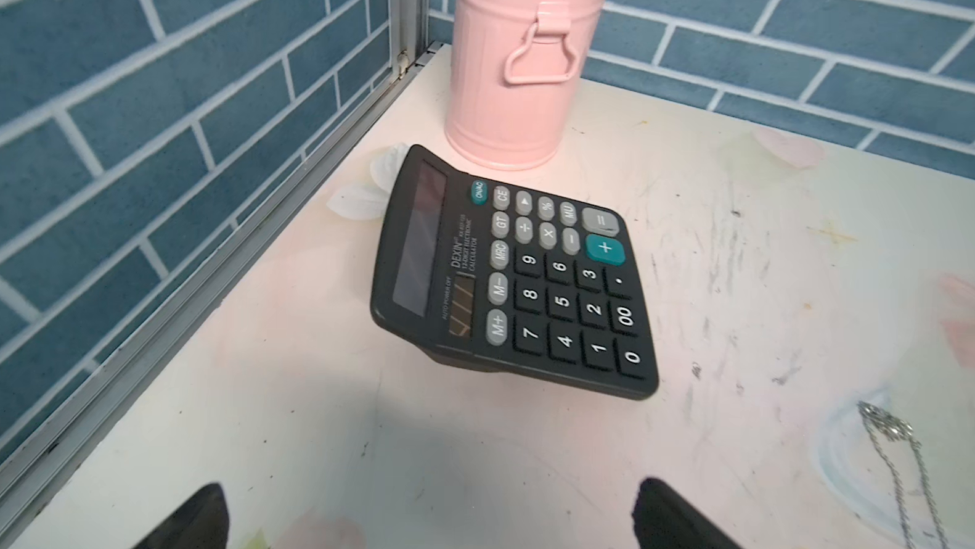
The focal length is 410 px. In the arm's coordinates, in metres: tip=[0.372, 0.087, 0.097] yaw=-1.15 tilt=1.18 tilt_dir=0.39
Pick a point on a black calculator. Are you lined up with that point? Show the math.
Black calculator: at (519, 277)
Where the gripper would land if lowered vertically: (416, 546)
Gap right in the image ≈ 0.051 m
Gap up in the image ≈ 0.106 m
Image right, in the arm's axes = (cos(yaw), sin(yaw)) = (cos(-1.15), sin(-1.15)) = (0.408, -0.913)
Image up, in the arm's axes = (-sin(yaw), cos(yaw)) = (0.913, 0.408)
Move = gap right × image right + gap up × image up = 0.051 × (0.408, -0.913) + 0.106 × (0.913, 0.408) = (0.118, -0.003) m
Goal = tip + move = (0.372, 0.087) + (0.118, -0.003) = (0.490, 0.084) m
Length of the move = √(0.118² + (-0.003)²) = 0.118 m
Lined up (within 0.02 m)? 0.118 ≥ 0.02, so no
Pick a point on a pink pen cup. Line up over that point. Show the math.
Pink pen cup: at (524, 59)
Where the gripper would land if lowered vertically: (416, 546)
Gap right in the image ≈ 0.057 m
Gap up in the image ≈ 0.216 m
Image right, in the arm's axes = (cos(yaw), sin(yaw)) = (cos(-1.15), sin(-1.15)) = (0.408, -0.913)
Image up, in the arm's axes = (-sin(yaw), cos(yaw)) = (0.913, 0.408)
Move = gap right × image right + gap up × image up = 0.057 × (0.408, -0.913) + 0.216 × (0.913, 0.408) = (0.220, 0.036) m
Goal = tip + move = (0.372, 0.087) + (0.220, 0.036) = (0.592, 0.123) m
Length of the move = √(0.220² + 0.036²) = 0.223 m
Lined up to begin with (within 0.02 m)? 0.223 ≥ 0.02, so no
